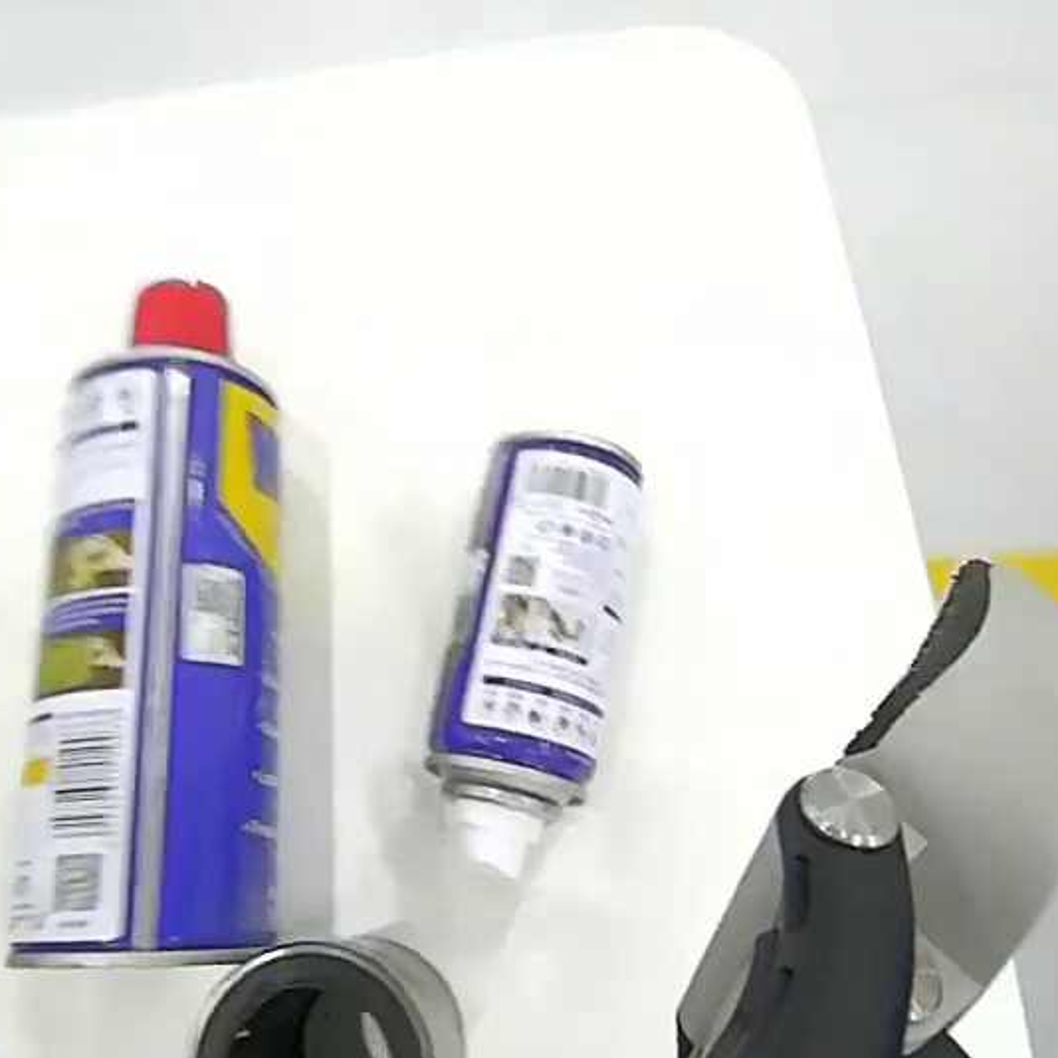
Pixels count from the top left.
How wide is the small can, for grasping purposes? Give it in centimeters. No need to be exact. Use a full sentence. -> The physical width of the small can comes out to 4 cm.
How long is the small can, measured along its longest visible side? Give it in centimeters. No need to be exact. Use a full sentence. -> The actual length of the small can is close to 11 cm.
